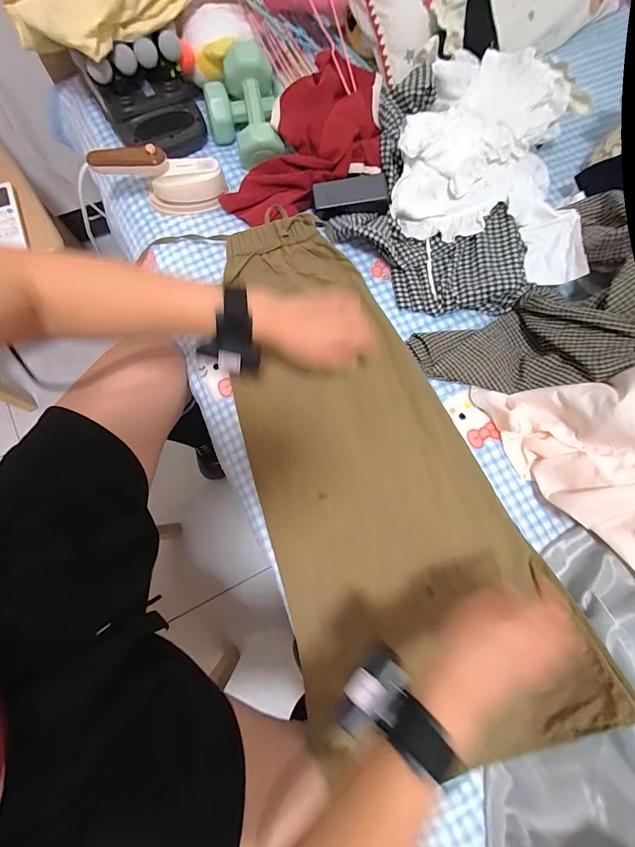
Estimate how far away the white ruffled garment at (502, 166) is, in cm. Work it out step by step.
Edge pixels: (531, 48), (532, 285)
True size ≈ 39.3 cm
Apparent size = √((532 - 531)² + (285 - 48)²) = 237 px
Focal length ≈ 350 px
Depth = focal length · true size / apparent size = 350 · 39.3 / 237 = 58.0 cm
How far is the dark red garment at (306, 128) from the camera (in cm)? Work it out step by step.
Edge pixels: (346, 61), (249, 226)
True size ≈ 34.0 cm
Apparent size = √((346 - 249)² + (226 - 61)²) = 191 px
Depth = focal length · true size / apparent size = 350 · 34.0 / 191 = 62.3 cm
